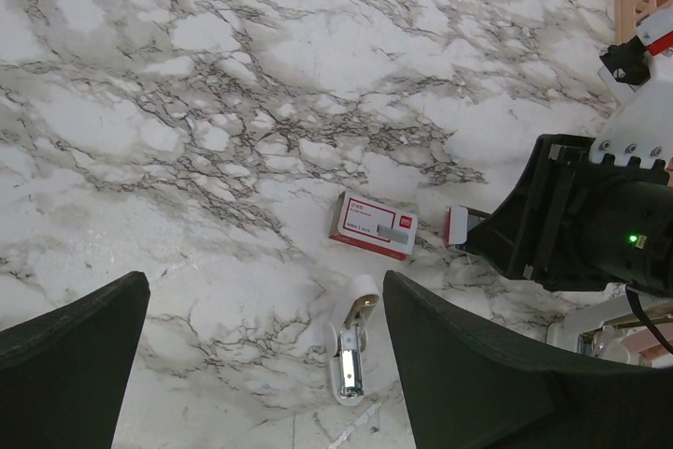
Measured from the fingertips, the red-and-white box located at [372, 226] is 8.0 inches away.
